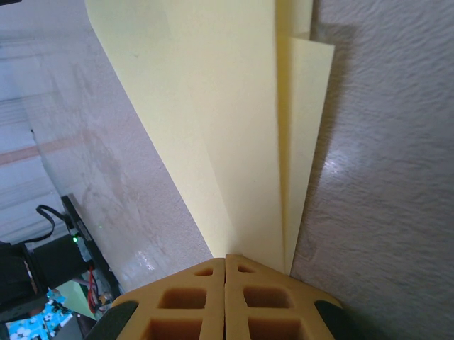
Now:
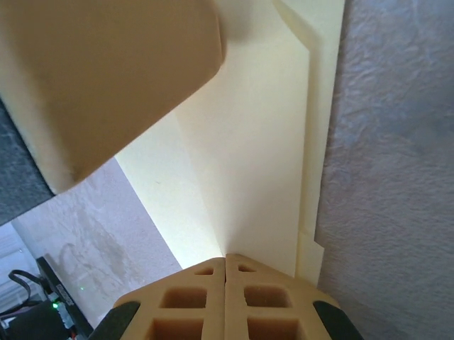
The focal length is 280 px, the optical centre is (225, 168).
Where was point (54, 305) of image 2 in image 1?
[74, 239]
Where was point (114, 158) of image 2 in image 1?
[102, 42]
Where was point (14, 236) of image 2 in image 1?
[46, 179]
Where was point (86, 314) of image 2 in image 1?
[102, 250]
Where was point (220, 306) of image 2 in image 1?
on the gripper
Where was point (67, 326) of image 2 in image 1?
[85, 260]
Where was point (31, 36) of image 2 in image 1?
out of view
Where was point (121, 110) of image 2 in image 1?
out of view
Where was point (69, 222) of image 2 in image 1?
[78, 148]
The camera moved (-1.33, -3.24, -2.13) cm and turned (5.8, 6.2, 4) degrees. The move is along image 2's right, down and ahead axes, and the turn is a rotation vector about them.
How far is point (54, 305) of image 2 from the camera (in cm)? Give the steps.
In image 1: (74, 239)
Lens distortion: small
Corrected for the turn = (74, 239) rotated by (-5.8, -6.2, -4) degrees = (33, 289)
Disparity in x = 33 − 54 = -21 px
Pixels from centre = 33 − 225 = -192 px
Depth = (focal length × move right − pixels from centre × move ahead) ÷ disparity = (280 × (-1.33) − (-192) × (-2.13)) ÷ (-21) = (-372.4 − 408.96) ÷ (-21) = -781.36 ÷ (-21) = 37.2 cm
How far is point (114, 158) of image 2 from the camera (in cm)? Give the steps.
In image 1: (102, 42)
Lens distortion: small
Corrected for the turn = (102, 42) rotated by (-5.8, -6.2, -4) degrees = (62, 79)
Disparity in y = 79 − 158 = -79 px
Pixels from centre = 79 − 168 = -89 px
Depth = (focal length × move down − pixels from centre × move ahead) ÷ disparity = (280 × (-3.24) − (-89) × (-2.13)) ÷ (-79) = (-907.2 − 189.57) ÷ (-79) = -1096.77 ÷ (-79) = 13.9 cm
